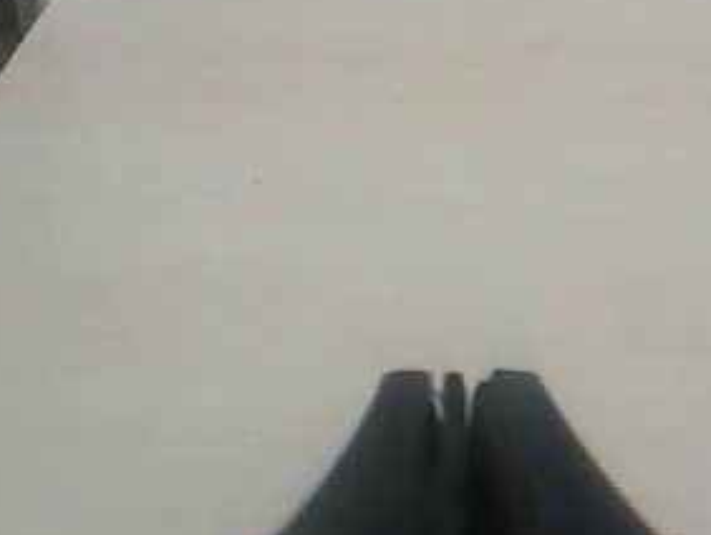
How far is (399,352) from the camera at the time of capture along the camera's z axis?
1.375 ft

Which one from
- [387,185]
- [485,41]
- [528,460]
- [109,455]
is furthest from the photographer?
[485,41]

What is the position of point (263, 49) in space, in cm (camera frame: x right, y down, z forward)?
(-4.3, -10.2, 58.3)

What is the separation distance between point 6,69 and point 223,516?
306 mm

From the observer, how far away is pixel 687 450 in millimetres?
361

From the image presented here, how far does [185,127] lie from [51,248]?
3.46 inches

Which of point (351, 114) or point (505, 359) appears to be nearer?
point (505, 359)

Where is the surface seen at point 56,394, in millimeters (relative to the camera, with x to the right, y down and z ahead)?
(-94, 40, 413)

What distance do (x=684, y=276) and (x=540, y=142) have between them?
102 millimetres

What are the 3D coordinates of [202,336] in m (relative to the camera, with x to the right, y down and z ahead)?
(-0.051, 0.023, 0.427)

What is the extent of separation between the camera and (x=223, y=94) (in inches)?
21.77

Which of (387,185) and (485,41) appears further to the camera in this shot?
(485,41)

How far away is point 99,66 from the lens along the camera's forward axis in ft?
1.91

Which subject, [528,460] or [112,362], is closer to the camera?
[528,460]

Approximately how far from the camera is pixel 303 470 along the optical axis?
38.2 centimetres

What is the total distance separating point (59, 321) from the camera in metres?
0.44

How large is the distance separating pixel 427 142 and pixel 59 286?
0.15 metres

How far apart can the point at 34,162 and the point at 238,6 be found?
0.489ft

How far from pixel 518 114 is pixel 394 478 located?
438 mm

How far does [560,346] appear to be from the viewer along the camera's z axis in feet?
1.33

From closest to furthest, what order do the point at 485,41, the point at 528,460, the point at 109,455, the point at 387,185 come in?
the point at 528,460 → the point at 109,455 → the point at 387,185 → the point at 485,41

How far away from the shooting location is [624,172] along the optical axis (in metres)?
0.48

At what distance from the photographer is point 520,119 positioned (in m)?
0.52
